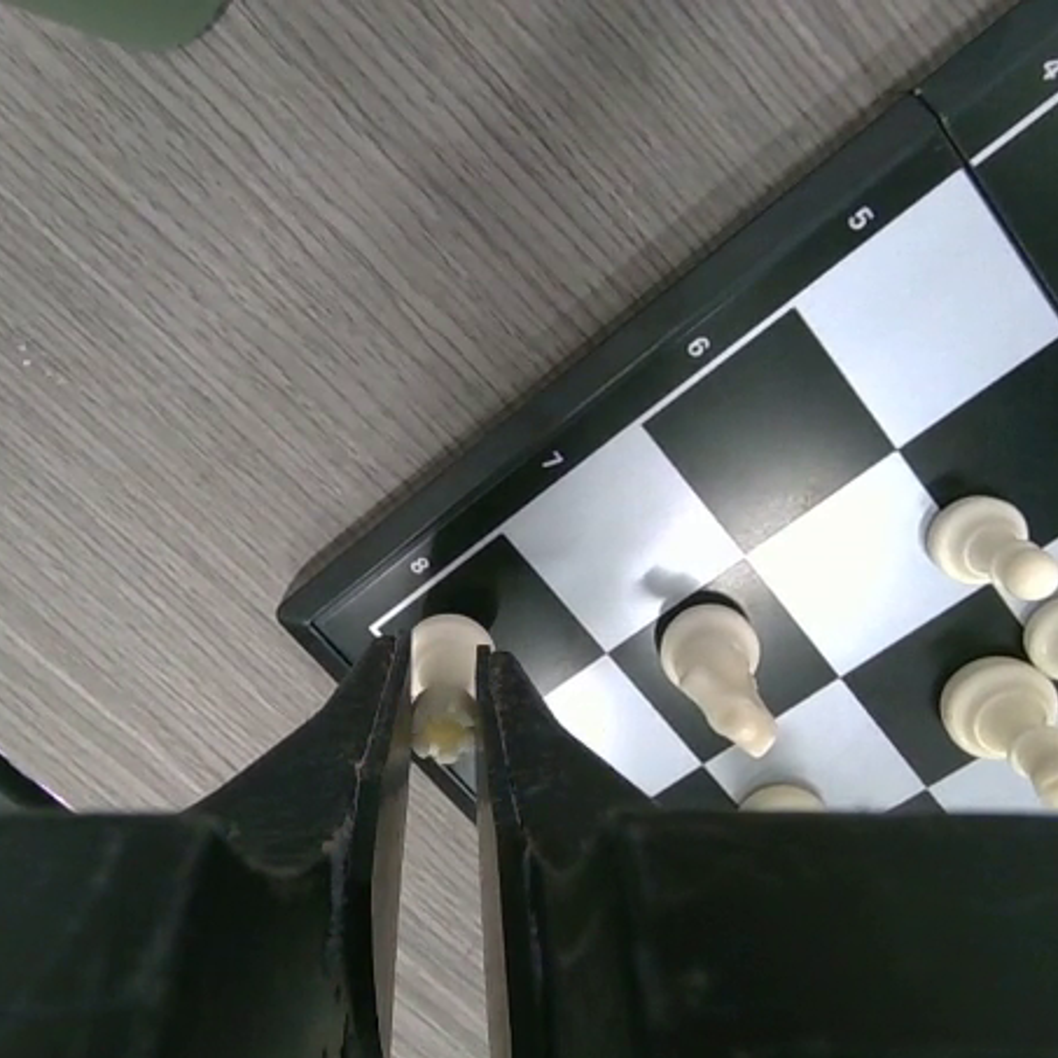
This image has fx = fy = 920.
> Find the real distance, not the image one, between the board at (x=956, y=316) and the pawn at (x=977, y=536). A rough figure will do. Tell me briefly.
From the board at (x=956, y=316) to the pawn at (x=977, y=536) it is 4 centimeters.
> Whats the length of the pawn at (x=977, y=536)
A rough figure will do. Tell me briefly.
End to end, the pawn at (x=977, y=536) spans about 2 centimeters.
